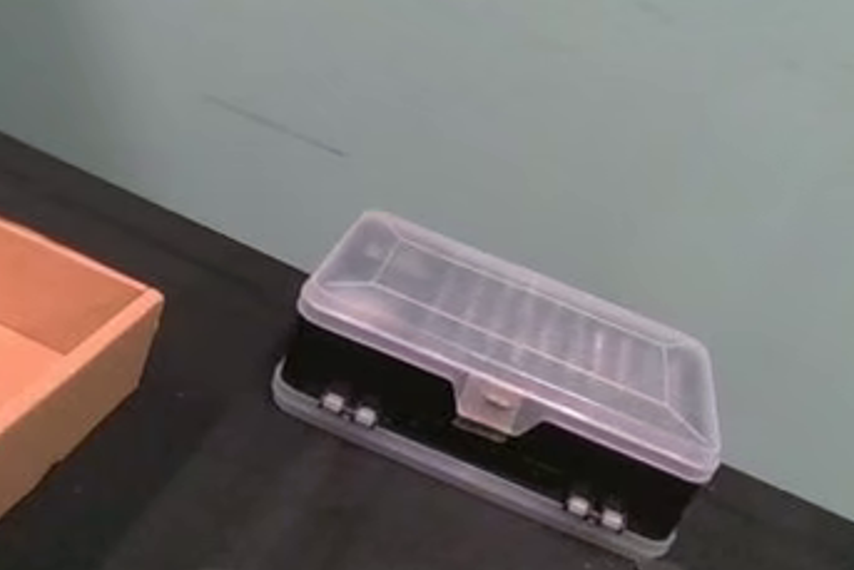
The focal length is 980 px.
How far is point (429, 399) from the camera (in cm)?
34.3
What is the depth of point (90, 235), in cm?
42.7
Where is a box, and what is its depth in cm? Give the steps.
Position in the image: (544, 399)
Opposite edges: (299, 298), (715, 469)
Span in pixels = √((715 − 299)² + (469 − 298)²) = 450 px
True span ≈ 15.3 cm
Distance = focal length × true span / span in pixels = 980 × 15.3 / 450 = 33.3 cm
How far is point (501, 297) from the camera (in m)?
0.384
